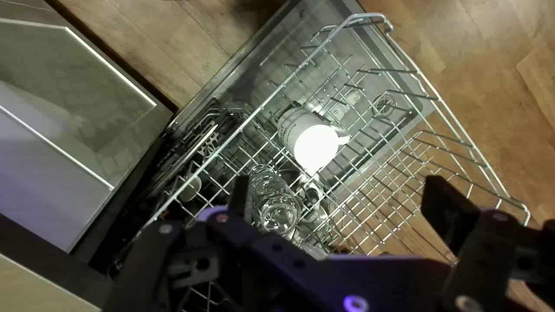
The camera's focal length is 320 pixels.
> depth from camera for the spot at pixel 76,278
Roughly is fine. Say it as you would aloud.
Thirty-one centimetres
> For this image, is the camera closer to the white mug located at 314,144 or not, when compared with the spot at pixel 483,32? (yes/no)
Yes
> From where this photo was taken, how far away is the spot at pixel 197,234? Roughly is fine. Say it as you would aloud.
Eleven centimetres
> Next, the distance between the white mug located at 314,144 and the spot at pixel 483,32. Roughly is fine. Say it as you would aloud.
One hundred ten centimetres
